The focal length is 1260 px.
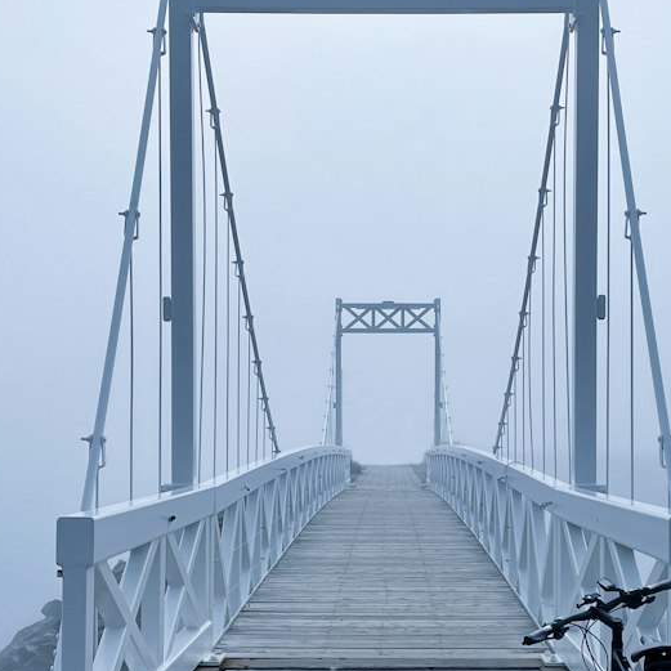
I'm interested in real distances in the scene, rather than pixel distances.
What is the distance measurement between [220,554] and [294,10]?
3316mm

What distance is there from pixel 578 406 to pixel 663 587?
4.06 m

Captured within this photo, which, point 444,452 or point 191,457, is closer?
point 191,457

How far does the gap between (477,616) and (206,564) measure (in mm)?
2365

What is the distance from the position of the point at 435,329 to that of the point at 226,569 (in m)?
36.3

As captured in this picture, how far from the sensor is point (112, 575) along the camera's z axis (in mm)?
4697

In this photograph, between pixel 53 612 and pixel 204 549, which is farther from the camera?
pixel 53 612

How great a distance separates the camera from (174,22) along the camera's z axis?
7347 millimetres

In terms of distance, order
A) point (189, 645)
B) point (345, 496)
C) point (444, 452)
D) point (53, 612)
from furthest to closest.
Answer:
point (53, 612)
point (345, 496)
point (444, 452)
point (189, 645)

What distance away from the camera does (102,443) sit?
5.03 metres

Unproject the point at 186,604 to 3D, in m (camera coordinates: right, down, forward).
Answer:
(-0.77, 1.39, 6.46)

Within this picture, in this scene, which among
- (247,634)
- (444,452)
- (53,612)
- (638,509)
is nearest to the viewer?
(638,509)

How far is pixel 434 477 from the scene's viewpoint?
25.3 metres

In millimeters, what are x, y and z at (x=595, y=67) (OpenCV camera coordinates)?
(1507, -1547, 7313)

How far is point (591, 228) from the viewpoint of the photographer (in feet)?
24.0

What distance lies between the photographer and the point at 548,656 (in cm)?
670

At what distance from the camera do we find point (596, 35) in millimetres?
7362

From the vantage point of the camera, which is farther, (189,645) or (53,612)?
(53,612)

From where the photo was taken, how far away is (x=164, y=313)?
7325 mm

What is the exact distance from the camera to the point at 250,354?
537 inches

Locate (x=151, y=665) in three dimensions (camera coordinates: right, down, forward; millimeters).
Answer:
(-808, 1447, 5469)

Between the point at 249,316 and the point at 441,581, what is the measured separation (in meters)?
3.60

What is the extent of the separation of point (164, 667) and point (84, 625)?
4.76 feet
